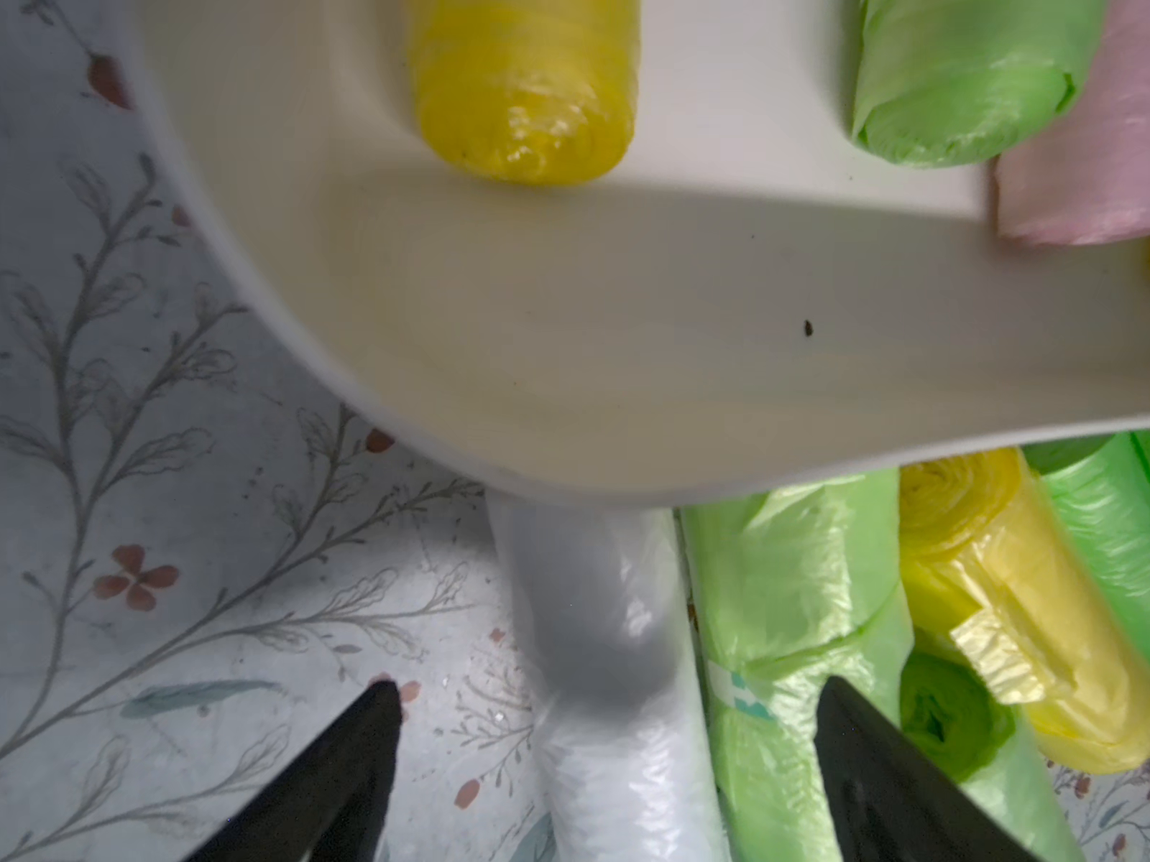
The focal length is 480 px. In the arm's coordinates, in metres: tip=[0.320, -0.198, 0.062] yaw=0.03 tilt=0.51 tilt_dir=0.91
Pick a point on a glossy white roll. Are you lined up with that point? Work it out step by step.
Glossy white roll: at (593, 567)
Going straight down, the gripper lands at: (598, 693)
Offset right in the image ≈ -0.002 m
Offset up in the image ≈ 0.026 m
Image right, in the arm's axes = (cos(yaw), sin(yaw)) = (cos(0.03), sin(0.03)) = (1.000, 0.030)
Image up, in the arm's axes = (-sin(yaw), cos(yaw)) = (-0.030, 1.000)
Move = offset right × image right + offset up × image up = -0.002 × (1.000, 0.030) + 0.026 × (-0.030, 1.000) = (-0.003, 0.026) m
New position = tip + move = (0.320, -0.198) + (-0.003, 0.026) = (0.317, -0.172) m
Length of the move = √((-0.003)² + 0.026²) = 0.026 m
Lined up (within 0.02 m)? 0.026 ≥ 0.02, so no
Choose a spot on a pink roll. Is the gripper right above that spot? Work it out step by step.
Pink roll: at (1115, 172)
Going straight down, the gripper lands at: (598, 693)
Offset right in the image ≈ 0.152 m
Offset up in the image ≈ 0.116 m
Image right, in the arm's axes = (cos(yaw), sin(yaw)) = (cos(0.03), sin(0.03)) = (1.000, 0.030)
Image up, in the arm's axes = (-sin(yaw), cos(yaw)) = (-0.030, 1.000)
Move = offset right × image right + offset up × image up = 0.152 × (1.000, 0.030) + 0.116 × (-0.030, 1.000) = (0.149, 0.121) m
New position = tip + move = (0.320, -0.198) + (0.149, 0.121) = (0.469, -0.077) m
Length of the move = √(0.149² + 0.121²) = 0.192 m
Lined up (within 0.02 m)? 0.192 ≥ 0.02, so no
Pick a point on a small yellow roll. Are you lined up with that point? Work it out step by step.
Small yellow roll: at (526, 70)
Going straight down, the gripper lands at: (598, 693)
Offset right in the image ≈ -0.015 m
Offset up in the image ≈ 0.107 m
Image right, in the arm's axes = (cos(yaw), sin(yaw)) = (cos(0.03), sin(0.03)) = (1.000, 0.030)
Image up, in the arm's axes = (-sin(yaw), cos(yaw)) = (-0.030, 1.000)
Move = offset right × image right + offset up × image up = -0.015 × (1.000, 0.030) + 0.107 × (-0.030, 1.000) = (-0.018, 0.107) m
New position = tip + move = (0.320, -0.198) + (-0.018, 0.107) = (0.302, -0.091) m
Length of the move = √((-0.018)² + 0.107²) = 0.109 m
Lined up (within 0.02 m)? 0.109 ≥ 0.02, so no
